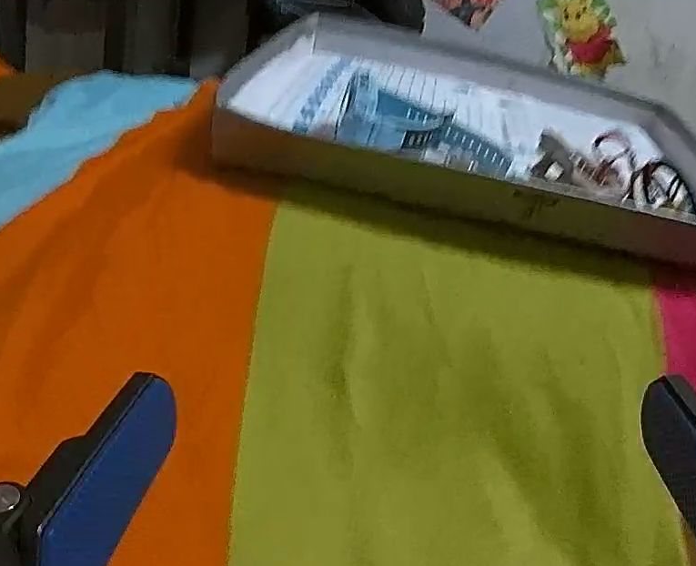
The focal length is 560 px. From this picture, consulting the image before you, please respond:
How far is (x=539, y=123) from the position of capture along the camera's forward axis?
41.6 cm

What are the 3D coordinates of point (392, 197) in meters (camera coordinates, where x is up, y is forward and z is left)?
(0.045, 0.293, -0.023)

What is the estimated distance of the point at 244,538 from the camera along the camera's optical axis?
203mm

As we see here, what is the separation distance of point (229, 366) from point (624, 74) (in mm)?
2172

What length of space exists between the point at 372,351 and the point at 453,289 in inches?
2.09

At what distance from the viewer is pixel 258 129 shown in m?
0.278

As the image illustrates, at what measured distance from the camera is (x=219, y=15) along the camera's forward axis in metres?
1.975

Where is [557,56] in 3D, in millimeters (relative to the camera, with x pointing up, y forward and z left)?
(856, 1907, -791)

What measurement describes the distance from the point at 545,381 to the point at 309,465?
119 mm

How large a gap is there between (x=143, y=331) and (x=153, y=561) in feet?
0.341

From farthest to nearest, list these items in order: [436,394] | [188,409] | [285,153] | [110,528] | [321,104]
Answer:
1. [321,104]
2. [285,153]
3. [436,394]
4. [188,409]
5. [110,528]

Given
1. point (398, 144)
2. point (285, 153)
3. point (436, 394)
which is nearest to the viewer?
point (436, 394)

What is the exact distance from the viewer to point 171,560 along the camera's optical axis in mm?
186

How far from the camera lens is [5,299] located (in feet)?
0.811

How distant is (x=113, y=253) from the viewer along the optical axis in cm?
26.7

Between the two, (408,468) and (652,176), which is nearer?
(408,468)

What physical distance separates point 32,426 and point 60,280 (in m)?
0.079

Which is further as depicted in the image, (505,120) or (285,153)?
(505,120)

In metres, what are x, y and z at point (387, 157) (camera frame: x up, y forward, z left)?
(0.062, 0.273, -0.019)

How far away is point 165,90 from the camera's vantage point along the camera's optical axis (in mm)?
613

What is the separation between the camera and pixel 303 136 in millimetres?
274

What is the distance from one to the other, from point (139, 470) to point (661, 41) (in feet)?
7.629

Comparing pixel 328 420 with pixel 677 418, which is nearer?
pixel 677 418
